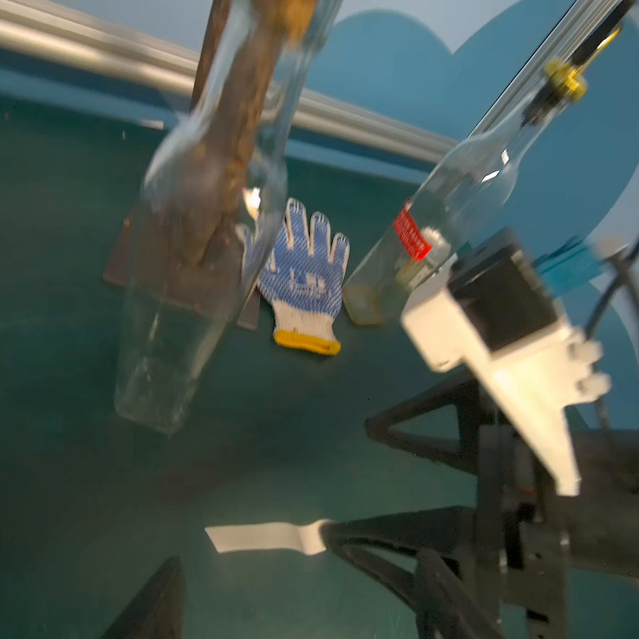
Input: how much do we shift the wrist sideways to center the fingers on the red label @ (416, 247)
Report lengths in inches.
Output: right 4.4
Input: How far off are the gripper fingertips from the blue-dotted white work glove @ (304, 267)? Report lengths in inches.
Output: 14.1
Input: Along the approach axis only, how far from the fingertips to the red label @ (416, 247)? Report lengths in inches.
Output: 11.2
